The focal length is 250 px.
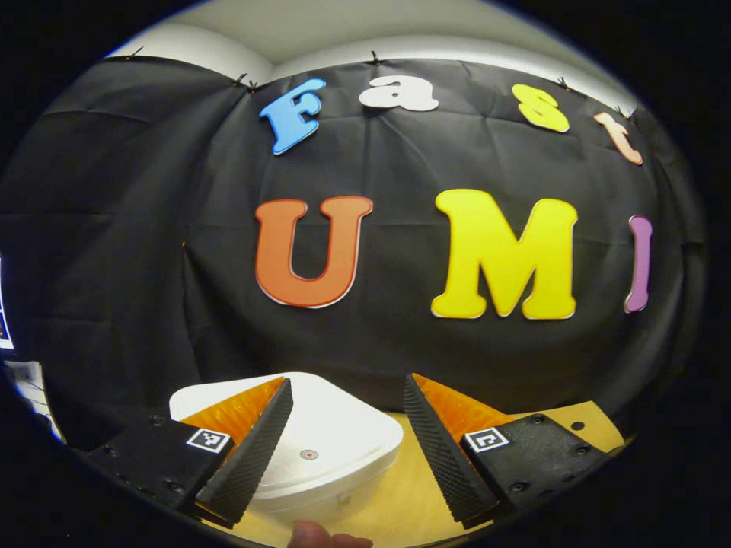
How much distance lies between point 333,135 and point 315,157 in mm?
89

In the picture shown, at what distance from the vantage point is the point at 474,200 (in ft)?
1.501

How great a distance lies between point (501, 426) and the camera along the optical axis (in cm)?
6.4

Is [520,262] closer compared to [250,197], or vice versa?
[520,262]

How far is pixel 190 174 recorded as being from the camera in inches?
23.47

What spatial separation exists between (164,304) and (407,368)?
72.6 cm

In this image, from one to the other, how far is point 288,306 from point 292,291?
4.2 centimetres

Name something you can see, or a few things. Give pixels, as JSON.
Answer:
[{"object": "pale wood-grain table", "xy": [401, 487]}]

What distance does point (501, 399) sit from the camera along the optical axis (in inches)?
17.78

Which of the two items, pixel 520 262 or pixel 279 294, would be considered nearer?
pixel 520 262

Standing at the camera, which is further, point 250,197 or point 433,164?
point 250,197

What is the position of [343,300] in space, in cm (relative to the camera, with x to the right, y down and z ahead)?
(-4.7, 6.4, 52.1)

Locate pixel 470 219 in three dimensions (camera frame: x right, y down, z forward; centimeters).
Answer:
(21.6, -12.8, 45.9)

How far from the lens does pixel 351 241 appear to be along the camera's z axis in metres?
0.523

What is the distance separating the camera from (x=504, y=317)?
0.440 meters

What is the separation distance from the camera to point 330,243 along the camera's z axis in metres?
0.535

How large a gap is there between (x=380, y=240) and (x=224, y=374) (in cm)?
66.5

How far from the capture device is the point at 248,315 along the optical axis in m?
0.581
